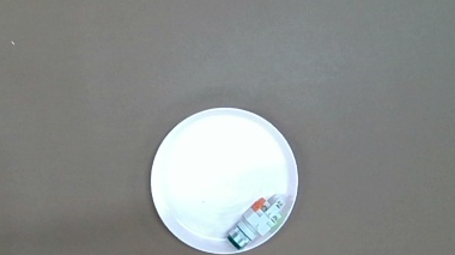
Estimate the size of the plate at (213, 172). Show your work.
True span ~ 18.7 cm
Opposite edges: (150, 181), (298, 181)
Span in pixels = 298 - 150 = 148 px
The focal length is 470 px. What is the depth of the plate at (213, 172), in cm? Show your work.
Distance = focal length * true span / span in pixels = 470 * 18.7 / 148 = 59.4 cm
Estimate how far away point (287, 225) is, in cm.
60.2
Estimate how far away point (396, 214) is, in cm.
59.8
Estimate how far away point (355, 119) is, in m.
0.585
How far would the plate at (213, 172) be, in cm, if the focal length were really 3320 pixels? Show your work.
Distance = focal length * true span / span in pixels = 3320 * 18.7 / 148 = 419.5 cm
